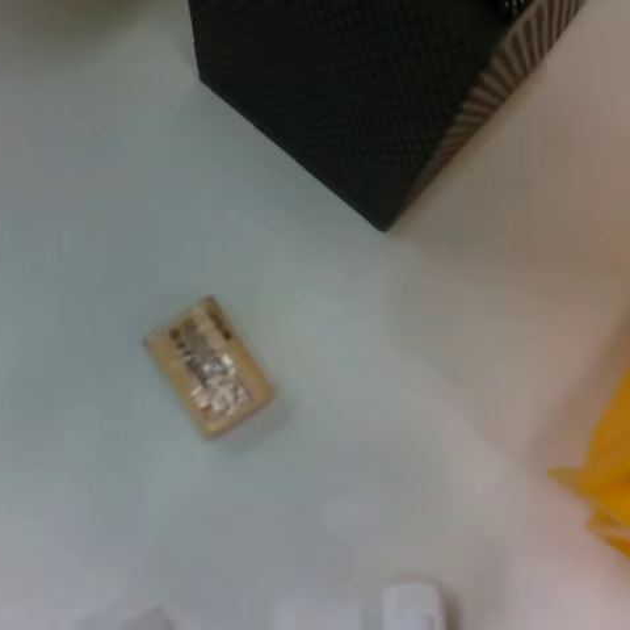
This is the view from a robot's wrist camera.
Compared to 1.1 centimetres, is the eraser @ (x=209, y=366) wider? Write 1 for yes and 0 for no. 1
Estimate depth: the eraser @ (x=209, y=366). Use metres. 0.205 metres
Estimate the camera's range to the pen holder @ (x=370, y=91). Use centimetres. 16.2 centimetres
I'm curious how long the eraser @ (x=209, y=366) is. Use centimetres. 3.2 centimetres
